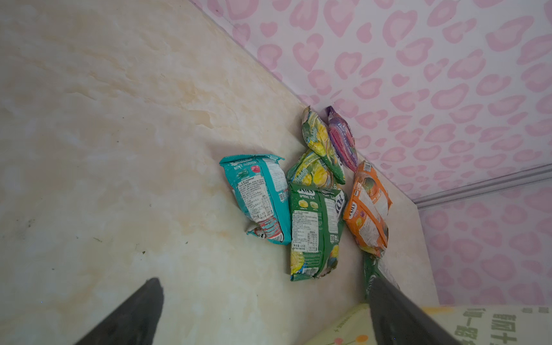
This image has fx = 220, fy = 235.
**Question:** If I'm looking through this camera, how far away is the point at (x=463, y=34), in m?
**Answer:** 0.439 m.

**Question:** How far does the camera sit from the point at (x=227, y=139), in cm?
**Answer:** 35.9 cm, roughly.

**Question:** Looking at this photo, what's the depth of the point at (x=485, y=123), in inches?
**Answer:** It's roughly 23.2 in from the lens.

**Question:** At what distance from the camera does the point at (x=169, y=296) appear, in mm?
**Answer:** I'd say 233 mm.

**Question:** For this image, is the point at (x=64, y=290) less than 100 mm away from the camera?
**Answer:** No.

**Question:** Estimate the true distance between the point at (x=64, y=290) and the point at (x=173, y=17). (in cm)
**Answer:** approx 39.6 cm

